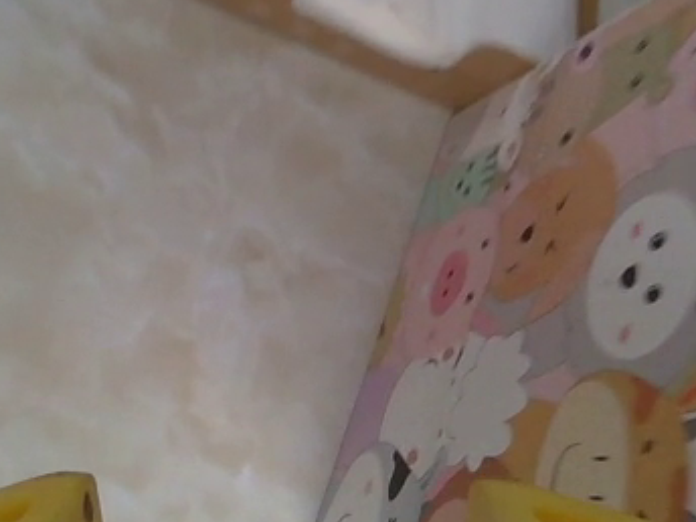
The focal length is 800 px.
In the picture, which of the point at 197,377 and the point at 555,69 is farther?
the point at 555,69

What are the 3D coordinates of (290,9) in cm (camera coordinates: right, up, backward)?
(-2.4, 10.4, -32.2)

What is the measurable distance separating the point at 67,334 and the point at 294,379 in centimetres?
9.1

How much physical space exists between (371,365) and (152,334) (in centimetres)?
9.3

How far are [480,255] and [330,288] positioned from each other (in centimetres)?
6.6

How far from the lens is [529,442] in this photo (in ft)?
0.77

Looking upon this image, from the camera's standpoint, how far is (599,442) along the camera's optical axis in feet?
0.69

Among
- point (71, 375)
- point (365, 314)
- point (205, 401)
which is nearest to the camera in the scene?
point (71, 375)

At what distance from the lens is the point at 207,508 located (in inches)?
11.32

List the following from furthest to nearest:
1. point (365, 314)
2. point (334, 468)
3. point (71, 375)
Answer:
point (365, 314), point (334, 468), point (71, 375)

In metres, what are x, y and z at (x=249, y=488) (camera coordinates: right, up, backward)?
(-0.037, -0.085, -0.298)

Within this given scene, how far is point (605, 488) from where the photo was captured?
8.00 inches

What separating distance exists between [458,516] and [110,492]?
0.12 meters

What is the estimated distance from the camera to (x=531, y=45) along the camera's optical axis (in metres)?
0.36

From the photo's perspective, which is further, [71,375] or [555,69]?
[555,69]

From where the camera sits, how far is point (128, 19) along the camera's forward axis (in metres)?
0.31

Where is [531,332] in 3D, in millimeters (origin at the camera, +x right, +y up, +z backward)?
(56, -22, -255)

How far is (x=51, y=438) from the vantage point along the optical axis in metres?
0.26

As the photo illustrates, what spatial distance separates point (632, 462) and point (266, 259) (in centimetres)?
16.6

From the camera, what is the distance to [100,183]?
29.0 cm

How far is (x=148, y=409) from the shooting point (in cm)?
28.3

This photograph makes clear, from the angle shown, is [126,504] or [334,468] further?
[334,468]
